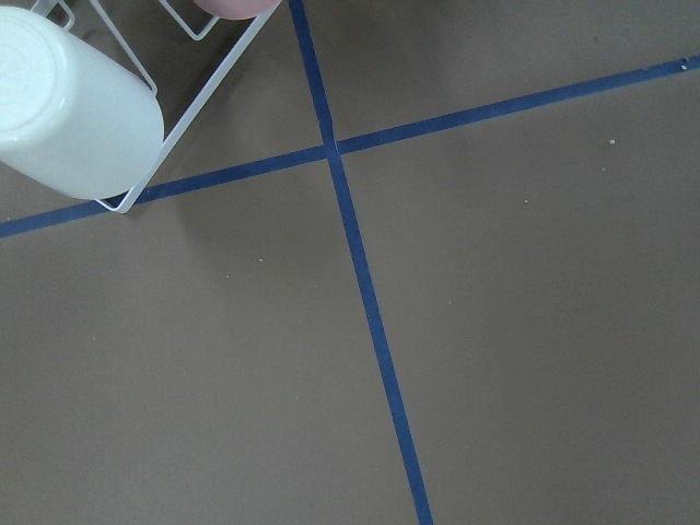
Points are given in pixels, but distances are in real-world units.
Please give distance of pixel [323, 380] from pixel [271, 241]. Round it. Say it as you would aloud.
Eleven centimetres
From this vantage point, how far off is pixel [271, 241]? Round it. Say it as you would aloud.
Thirty-six centimetres
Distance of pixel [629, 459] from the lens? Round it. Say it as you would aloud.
Thirty-six centimetres
